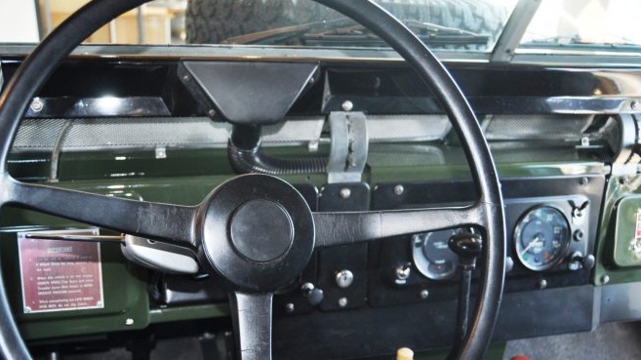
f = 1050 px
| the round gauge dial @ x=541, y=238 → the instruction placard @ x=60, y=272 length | 2 ft |
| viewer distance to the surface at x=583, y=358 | 6 ft |
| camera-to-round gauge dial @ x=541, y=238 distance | 5 ft |
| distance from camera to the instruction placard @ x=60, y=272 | 4 ft |
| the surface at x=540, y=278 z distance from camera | 5 ft |
